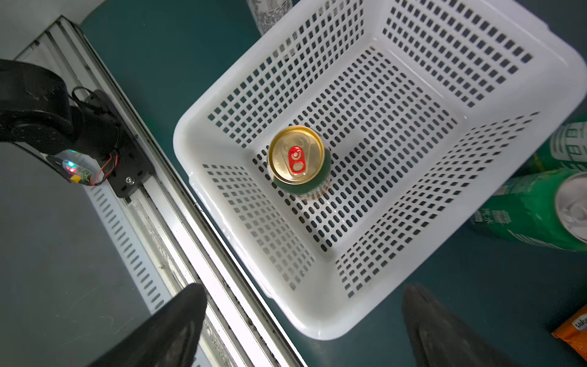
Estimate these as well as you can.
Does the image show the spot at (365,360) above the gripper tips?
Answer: No
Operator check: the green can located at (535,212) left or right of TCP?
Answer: Right
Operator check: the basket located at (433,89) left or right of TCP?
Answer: Right
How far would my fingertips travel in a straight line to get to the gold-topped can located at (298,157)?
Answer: 0.124 m
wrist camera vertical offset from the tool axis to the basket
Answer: 0.063 m up
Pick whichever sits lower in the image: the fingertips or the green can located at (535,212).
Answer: The fingertips
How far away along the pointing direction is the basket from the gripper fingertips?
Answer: 0.272 m
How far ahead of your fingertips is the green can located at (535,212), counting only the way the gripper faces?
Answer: 0.089 m
